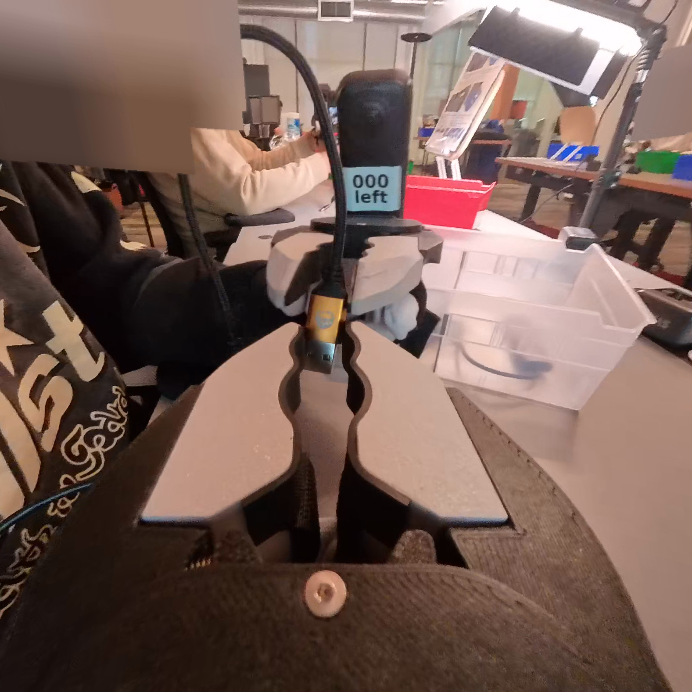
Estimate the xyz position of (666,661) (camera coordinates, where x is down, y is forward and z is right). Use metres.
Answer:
(0.155, 0.182, 0.155)

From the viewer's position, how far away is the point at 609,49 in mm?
644

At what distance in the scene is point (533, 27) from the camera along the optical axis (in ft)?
2.225

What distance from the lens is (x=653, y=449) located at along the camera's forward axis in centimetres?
30.1

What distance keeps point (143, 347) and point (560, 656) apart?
366mm

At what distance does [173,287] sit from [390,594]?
13.18 inches

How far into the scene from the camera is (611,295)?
0.345m

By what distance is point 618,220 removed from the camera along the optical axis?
7.944 feet

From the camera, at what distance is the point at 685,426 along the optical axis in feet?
1.078

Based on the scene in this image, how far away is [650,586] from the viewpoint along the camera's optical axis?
0.210 m

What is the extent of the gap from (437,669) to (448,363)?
0.328 meters

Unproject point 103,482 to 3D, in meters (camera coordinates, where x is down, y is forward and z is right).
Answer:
(0.027, 0.066, -0.048)

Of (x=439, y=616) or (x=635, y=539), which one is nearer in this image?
(x=439, y=616)

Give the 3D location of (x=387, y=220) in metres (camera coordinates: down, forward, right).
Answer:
(-0.083, 0.238, 0.026)

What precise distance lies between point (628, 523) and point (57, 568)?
0.310 meters

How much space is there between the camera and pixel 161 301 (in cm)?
32.3

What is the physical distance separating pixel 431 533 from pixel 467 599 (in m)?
0.014

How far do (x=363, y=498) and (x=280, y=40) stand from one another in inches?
5.78

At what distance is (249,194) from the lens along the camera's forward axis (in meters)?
0.916

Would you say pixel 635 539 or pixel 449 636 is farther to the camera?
pixel 635 539
